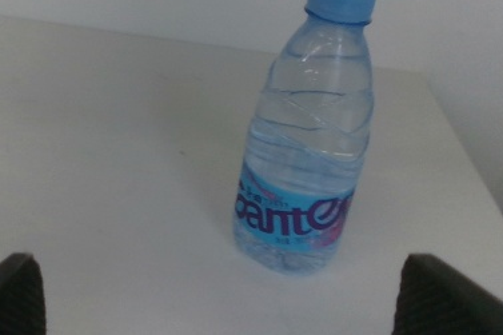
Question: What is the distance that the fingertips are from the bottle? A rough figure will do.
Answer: 19 cm away.

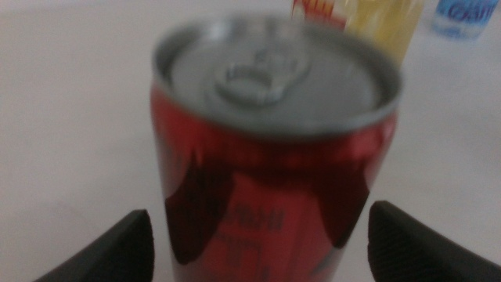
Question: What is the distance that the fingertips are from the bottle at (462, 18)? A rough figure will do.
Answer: 44 cm away.

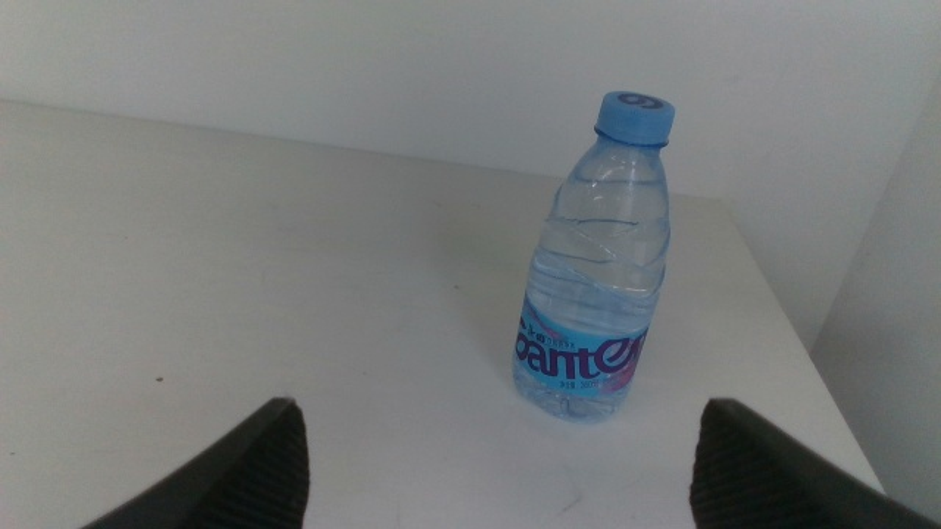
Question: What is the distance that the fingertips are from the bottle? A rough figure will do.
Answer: 19 cm away.

